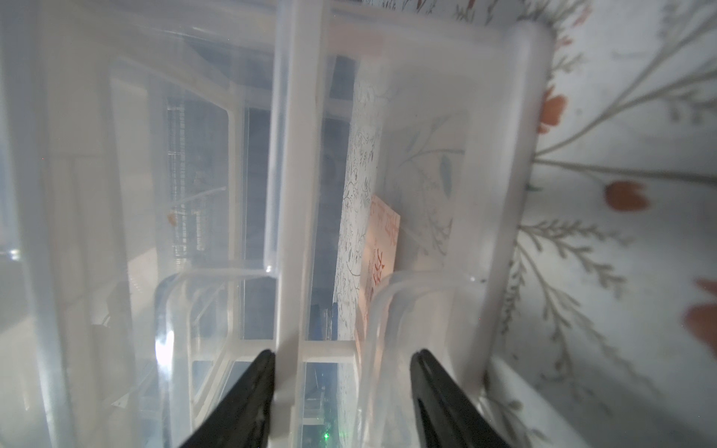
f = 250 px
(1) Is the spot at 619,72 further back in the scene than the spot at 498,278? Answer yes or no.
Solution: no
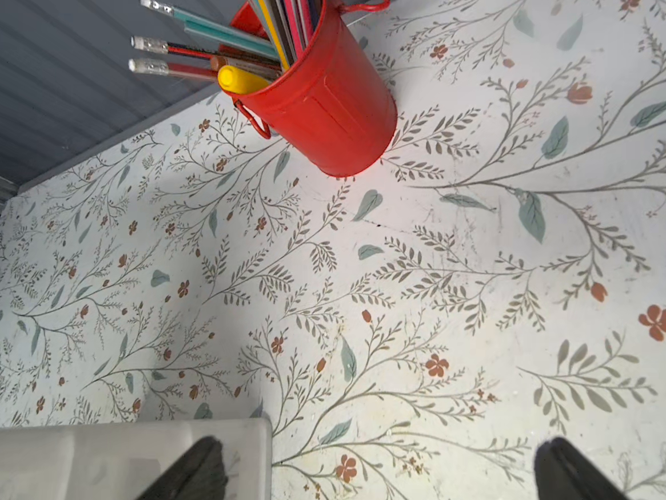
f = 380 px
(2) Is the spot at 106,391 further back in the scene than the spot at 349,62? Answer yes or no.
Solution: yes
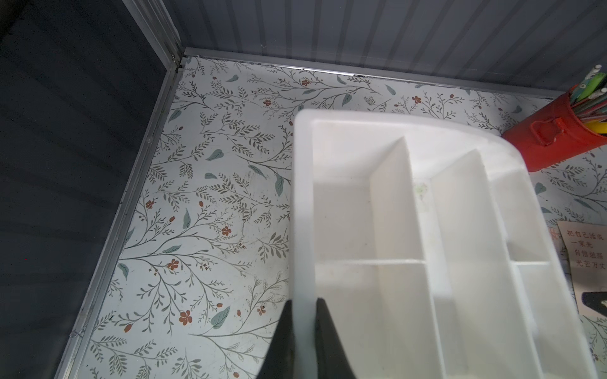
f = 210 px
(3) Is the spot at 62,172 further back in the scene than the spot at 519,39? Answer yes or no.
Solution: no
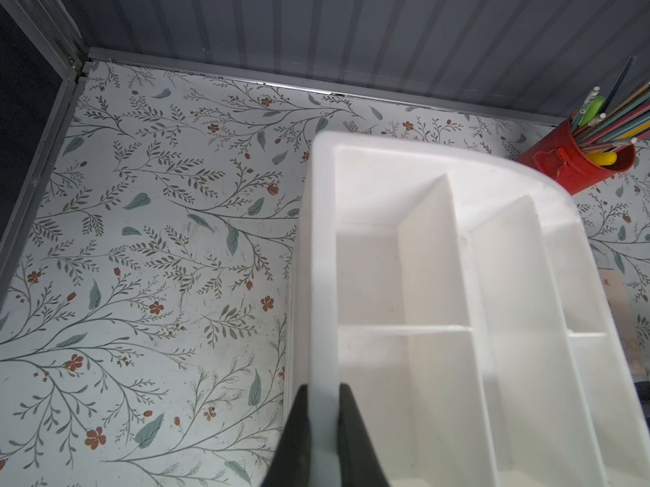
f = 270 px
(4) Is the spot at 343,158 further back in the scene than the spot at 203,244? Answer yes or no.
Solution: no
